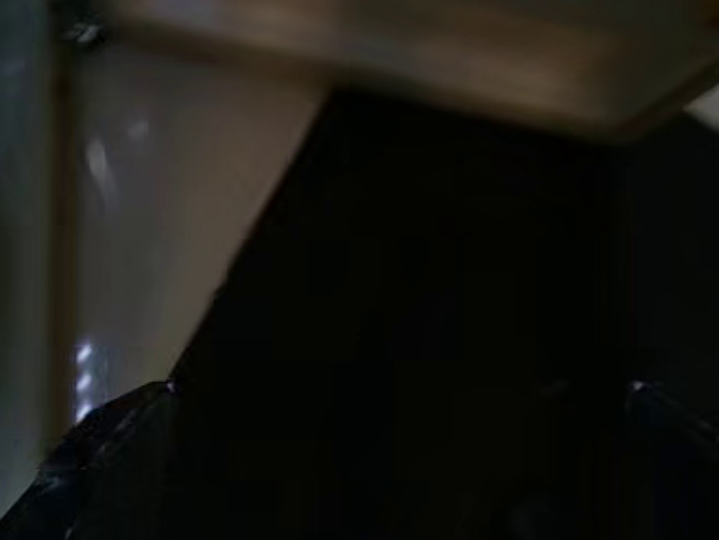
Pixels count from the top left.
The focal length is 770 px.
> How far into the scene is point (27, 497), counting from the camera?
3.2 in
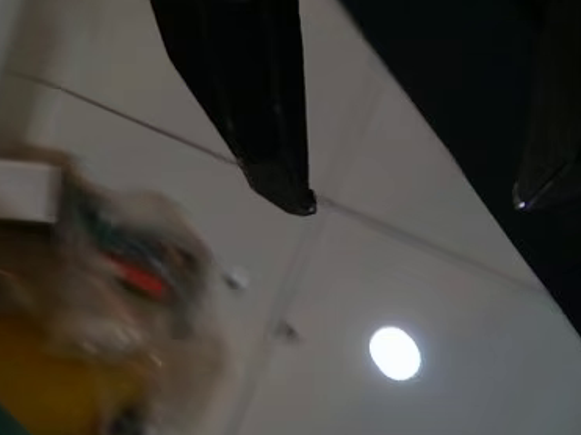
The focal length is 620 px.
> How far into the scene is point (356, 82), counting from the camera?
27.1 in
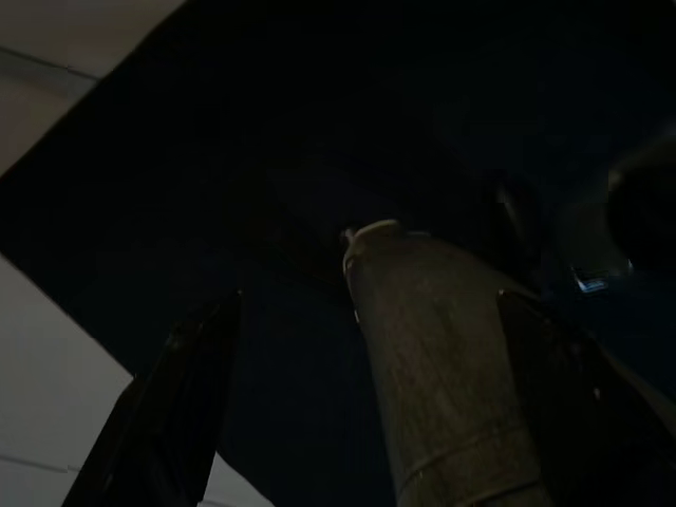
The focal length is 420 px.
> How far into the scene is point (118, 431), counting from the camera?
2.6 in
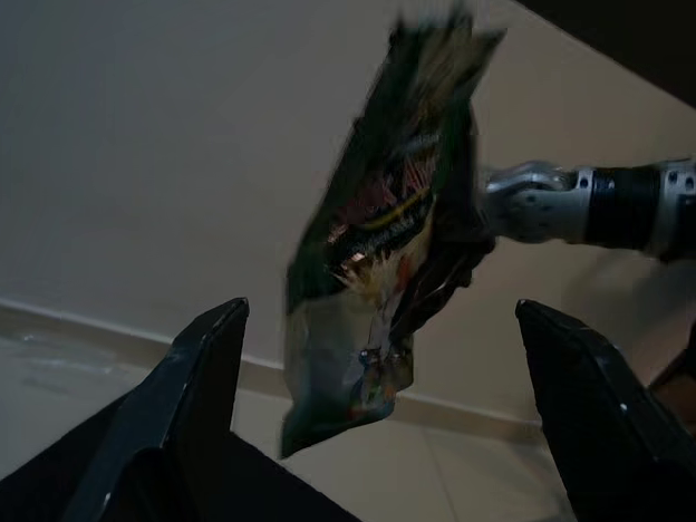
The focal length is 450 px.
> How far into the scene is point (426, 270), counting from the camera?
9.2 in
